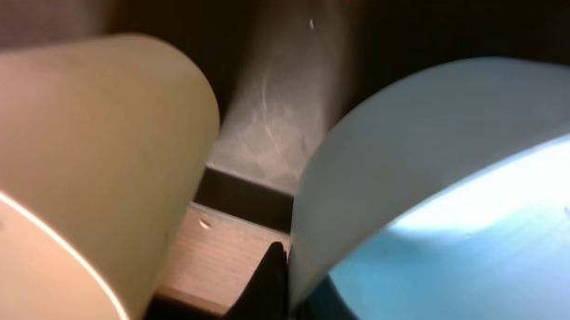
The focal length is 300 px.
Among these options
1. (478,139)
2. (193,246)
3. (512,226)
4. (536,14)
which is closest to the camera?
(478,139)

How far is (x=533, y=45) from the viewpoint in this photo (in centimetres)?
9.4

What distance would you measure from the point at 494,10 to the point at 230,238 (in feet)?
0.51

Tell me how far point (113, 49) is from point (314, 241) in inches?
3.13

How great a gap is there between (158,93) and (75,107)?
26 millimetres

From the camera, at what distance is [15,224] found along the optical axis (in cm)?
9.2

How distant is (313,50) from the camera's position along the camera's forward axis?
0.346ft

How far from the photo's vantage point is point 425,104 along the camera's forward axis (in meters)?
0.07

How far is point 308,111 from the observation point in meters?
0.12

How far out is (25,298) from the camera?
8.8cm

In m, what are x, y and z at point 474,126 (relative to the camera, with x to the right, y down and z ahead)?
(0.039, -0.007, 0.062)

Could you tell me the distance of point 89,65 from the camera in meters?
0.08

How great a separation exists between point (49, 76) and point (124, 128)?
0.02m

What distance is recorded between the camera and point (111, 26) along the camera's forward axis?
11.3 cm

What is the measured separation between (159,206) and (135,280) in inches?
0.69

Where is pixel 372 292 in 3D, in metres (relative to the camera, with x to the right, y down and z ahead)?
(0.037, 0.056, 0.128)

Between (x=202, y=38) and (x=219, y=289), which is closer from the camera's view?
(x=202, y=38)

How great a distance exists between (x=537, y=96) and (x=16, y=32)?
174 mm

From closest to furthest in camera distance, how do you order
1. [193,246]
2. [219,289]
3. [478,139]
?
[478,139], [193,246], [219,289]

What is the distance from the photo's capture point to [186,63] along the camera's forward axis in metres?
0.11

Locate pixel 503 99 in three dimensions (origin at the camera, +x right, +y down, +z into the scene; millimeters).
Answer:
(47, -13, 64)

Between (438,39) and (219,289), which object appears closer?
(438,39)

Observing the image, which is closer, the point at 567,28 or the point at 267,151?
the point at 567,28
